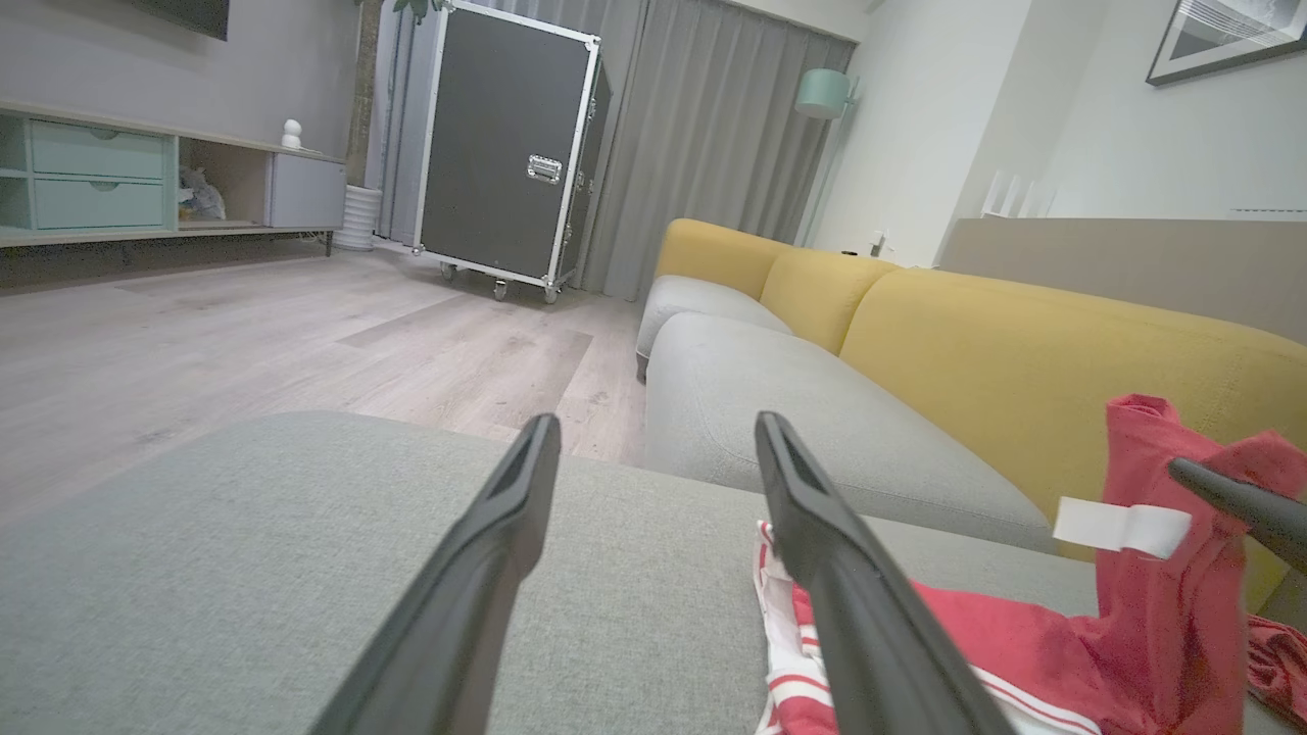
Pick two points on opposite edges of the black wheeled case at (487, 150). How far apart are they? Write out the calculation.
Physical size ≈ 71.8 cm
Edge pixels: (427, 140), (577, 167)
Size in pixels = √((577 - 427)² + (167 - 140)²) = 152 px
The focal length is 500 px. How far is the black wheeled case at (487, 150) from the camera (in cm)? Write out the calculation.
Depth = focal length · physical size / size in pixels = 500 · 71.8 / 152 = 236.2 cm
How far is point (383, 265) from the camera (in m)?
2.687
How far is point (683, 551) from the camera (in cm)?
34.0
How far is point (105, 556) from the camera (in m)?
0.233
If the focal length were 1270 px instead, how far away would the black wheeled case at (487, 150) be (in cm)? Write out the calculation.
Depth = focal length · physical size / size in pixels = 1270 · 71.8 / 152 = 599.9 cm
